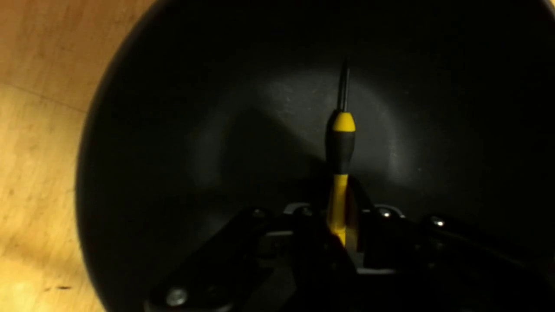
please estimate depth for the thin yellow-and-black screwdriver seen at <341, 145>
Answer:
15.5 centimetres
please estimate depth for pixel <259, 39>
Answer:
13.0 centimetres
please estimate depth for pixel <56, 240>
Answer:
15.7 centimetres
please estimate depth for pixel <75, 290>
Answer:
16.4 centimetres
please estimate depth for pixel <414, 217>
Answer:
17.1 centimetres
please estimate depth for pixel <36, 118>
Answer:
14.5 centimetres
